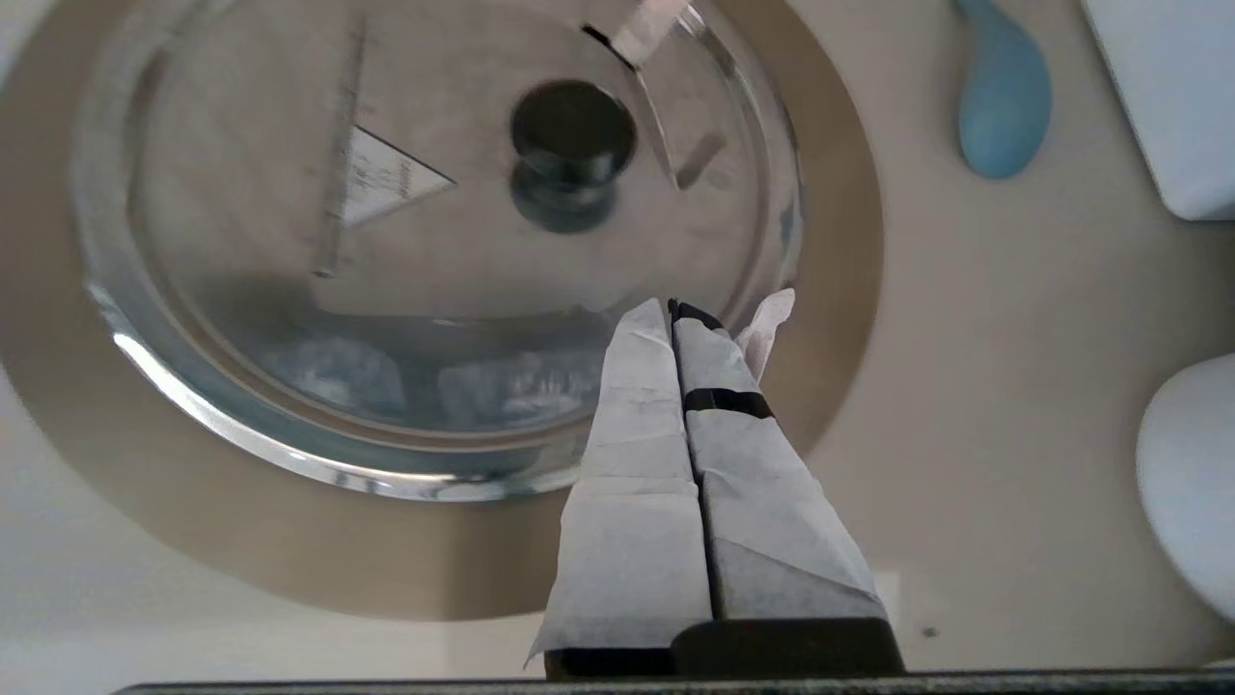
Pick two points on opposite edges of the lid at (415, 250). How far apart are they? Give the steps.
Physical size ≈ 23.5 cm
Edge pixels: (81, 250), (800, 250)
Apparent size = 800 - 81 = 719 px
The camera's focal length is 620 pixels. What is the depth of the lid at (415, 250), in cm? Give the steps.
Depth = focal length × physical size / apparent size = 620 × 23.5 / 719 = 20.3 cm
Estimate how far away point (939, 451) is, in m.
0.215
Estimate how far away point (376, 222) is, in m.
0.211
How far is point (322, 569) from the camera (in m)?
0.172
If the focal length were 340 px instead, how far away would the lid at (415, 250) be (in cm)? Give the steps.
Depth = focal length × physical size / apparent size = 340 × 23.5 / 719 = 11.1 cm
